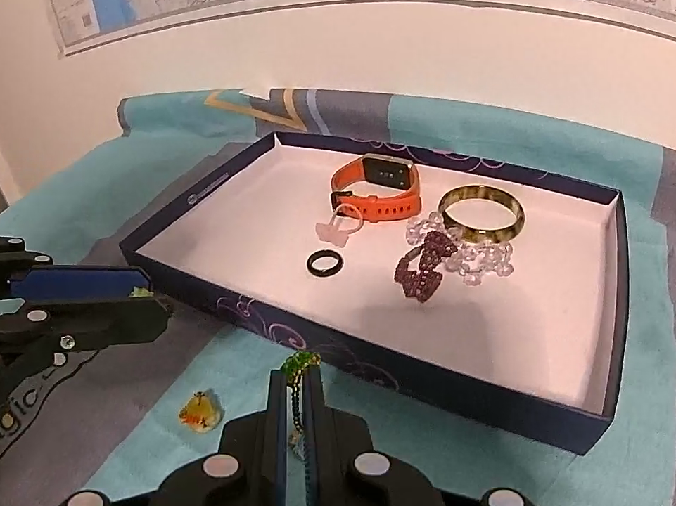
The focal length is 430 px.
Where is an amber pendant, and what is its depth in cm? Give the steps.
Location: (200, 412)
Opposite edges: (184, 425), (219, 400)
Size in the image = sqrt((219 - 184)^2 + (425 - 400)^2) = 43 px
True size ≈ 2.1 cm
Depth = focal length * true size / size in the image = 430 * 2.1 / 43 = 21.0 cm
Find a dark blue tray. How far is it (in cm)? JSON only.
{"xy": [612, 296], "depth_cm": 19.2}
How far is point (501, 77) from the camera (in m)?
0.311
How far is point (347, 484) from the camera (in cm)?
7.7
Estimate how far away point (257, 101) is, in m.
0.459
